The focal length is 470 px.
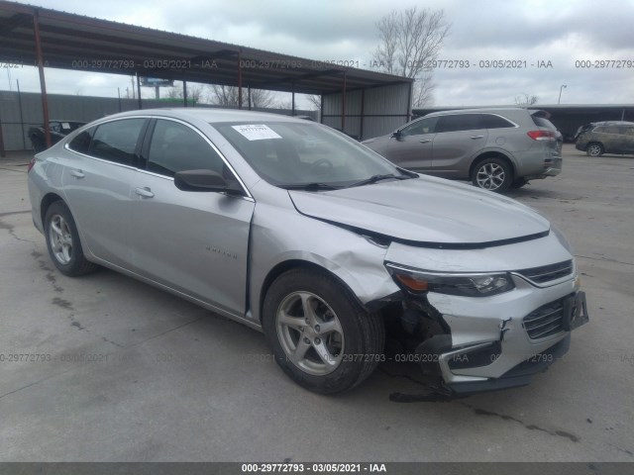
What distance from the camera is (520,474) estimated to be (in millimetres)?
2127

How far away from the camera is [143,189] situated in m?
3.50

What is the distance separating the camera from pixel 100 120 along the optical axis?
435cm

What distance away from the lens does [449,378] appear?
2268mm

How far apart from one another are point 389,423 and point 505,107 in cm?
879

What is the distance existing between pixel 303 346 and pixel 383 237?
820 millimetres

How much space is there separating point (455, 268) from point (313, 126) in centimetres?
223

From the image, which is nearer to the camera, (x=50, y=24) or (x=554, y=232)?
(x=554, y=232)

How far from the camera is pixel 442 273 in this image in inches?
88.6

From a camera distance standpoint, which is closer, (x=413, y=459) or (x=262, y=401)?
(x=413, y=459)

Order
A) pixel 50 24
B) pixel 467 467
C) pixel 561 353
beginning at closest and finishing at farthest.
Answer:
pixel 467 467 → pixel 561 353 → pixel 50 24

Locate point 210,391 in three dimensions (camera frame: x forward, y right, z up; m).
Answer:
(2.74, -0.62, -0.90)

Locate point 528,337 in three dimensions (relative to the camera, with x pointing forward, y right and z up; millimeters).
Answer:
(2324, 1046, -497)

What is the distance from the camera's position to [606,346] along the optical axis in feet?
10.9

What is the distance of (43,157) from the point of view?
4715 mm

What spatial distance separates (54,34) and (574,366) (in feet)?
51.0

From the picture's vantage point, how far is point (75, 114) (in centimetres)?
2547

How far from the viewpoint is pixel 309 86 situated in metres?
23.8

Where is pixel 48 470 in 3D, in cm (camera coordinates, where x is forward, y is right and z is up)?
(213, -122, -106)

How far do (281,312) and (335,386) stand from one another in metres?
0.52

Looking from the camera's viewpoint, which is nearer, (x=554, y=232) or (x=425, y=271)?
(x=425, y=271)

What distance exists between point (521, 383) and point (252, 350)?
1.71 meters

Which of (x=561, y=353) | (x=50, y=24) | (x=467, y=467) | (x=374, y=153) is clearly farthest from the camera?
(x=50, y=24)
